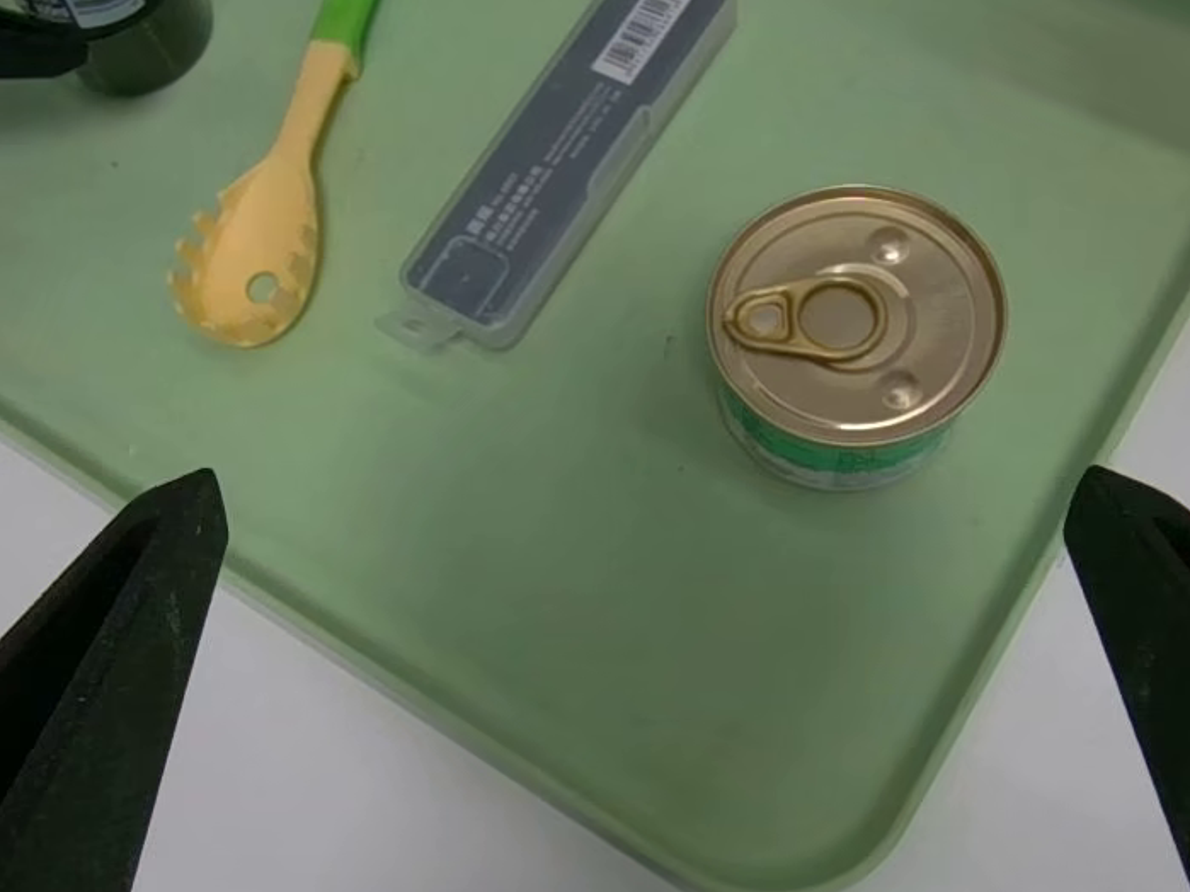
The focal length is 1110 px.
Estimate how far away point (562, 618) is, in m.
0.28
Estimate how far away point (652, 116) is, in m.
0.30
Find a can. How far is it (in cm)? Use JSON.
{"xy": [858, 295], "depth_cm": 25.3}
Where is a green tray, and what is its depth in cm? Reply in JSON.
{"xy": [700, 635], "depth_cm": 27.0}
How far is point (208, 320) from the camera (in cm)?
30.4
